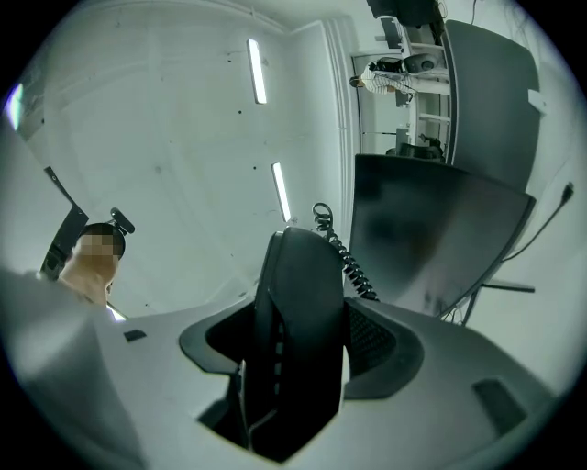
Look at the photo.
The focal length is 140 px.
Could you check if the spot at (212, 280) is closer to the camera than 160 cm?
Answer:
Nope.
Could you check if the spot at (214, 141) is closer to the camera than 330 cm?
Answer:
Yep.
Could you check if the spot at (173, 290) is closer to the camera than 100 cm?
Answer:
Nope.
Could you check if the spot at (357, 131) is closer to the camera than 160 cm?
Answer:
Nope.
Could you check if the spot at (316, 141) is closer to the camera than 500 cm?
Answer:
Yep.
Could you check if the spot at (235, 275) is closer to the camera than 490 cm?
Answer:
Yep.
